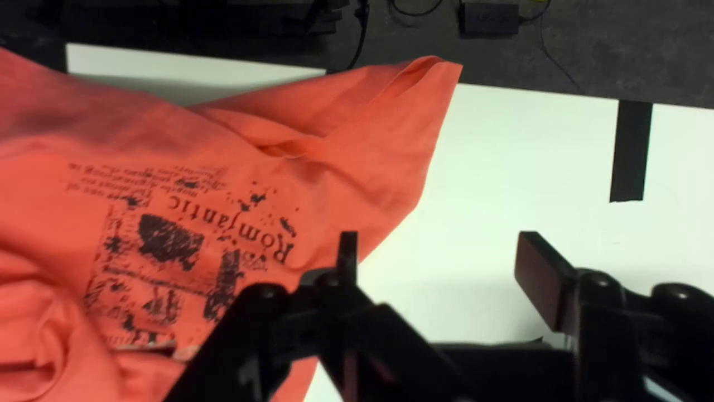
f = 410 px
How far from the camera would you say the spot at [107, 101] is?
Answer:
28.2 cm.
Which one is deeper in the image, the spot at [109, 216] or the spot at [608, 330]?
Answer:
The spot at [109, 216].
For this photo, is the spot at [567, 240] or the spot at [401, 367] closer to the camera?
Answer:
The spot at [401, 367].
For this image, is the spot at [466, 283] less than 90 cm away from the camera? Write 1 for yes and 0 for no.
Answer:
1
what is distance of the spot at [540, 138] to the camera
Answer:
41.9 cm.
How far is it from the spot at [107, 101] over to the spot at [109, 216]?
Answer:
8.5 cm.
